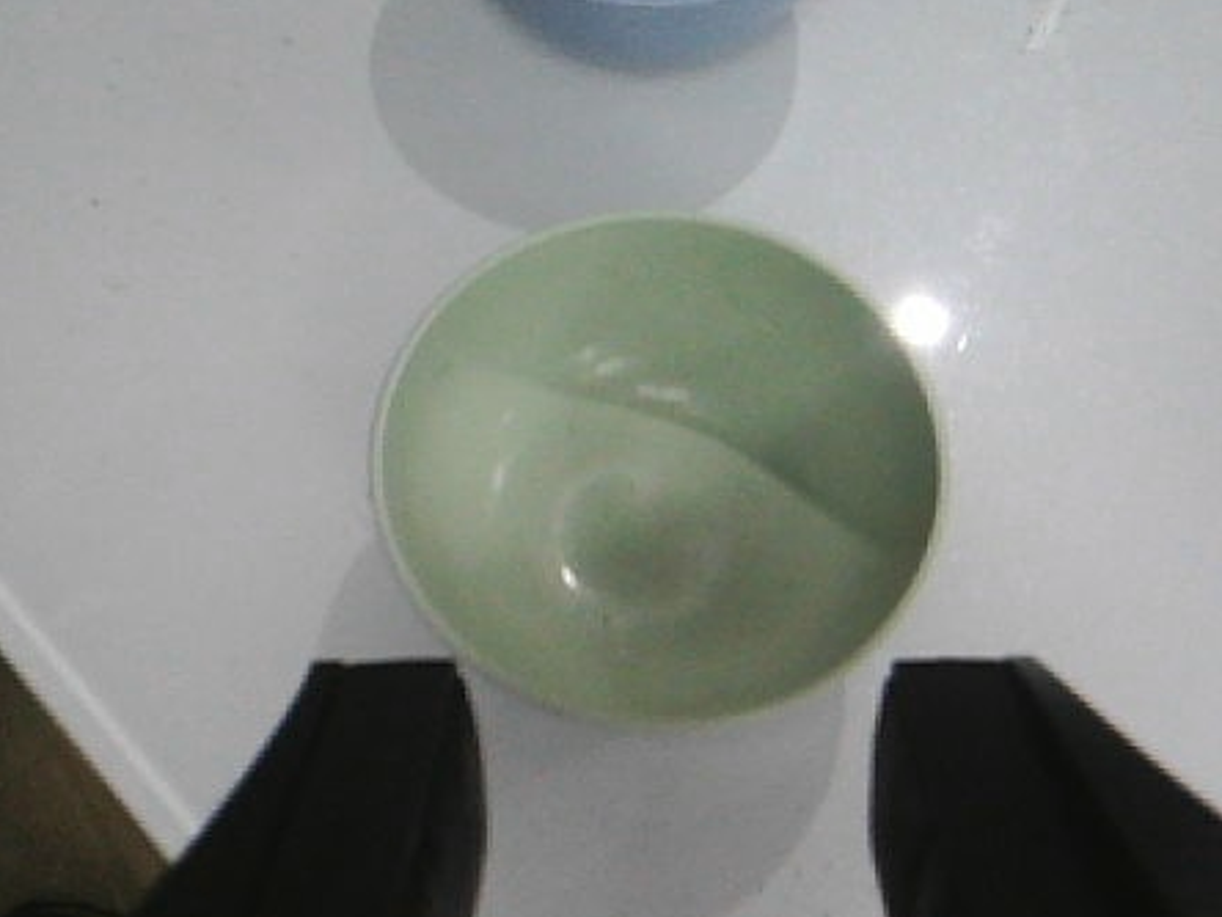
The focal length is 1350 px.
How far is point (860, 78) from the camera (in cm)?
44.2
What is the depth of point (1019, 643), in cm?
36.1
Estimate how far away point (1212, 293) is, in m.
0.411
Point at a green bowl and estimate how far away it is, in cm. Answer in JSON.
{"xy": [656, 469], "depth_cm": 37.4}
